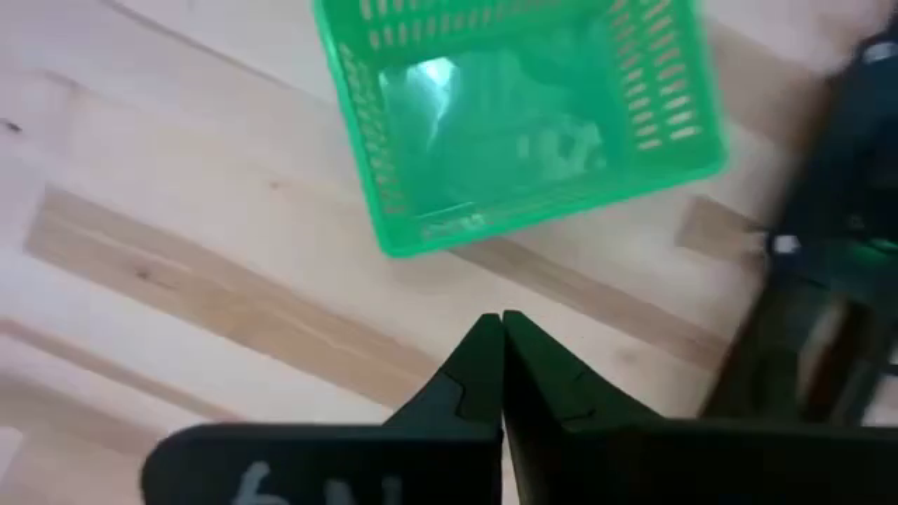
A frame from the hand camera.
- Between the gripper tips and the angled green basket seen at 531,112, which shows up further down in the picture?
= the gripper tips
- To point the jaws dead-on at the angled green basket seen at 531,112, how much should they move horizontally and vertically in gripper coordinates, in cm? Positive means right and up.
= (3.0, 4.2)
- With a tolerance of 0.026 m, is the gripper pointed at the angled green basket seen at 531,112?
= no
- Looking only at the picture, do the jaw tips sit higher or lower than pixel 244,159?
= lower
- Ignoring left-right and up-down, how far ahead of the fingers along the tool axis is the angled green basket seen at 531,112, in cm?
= 15.5
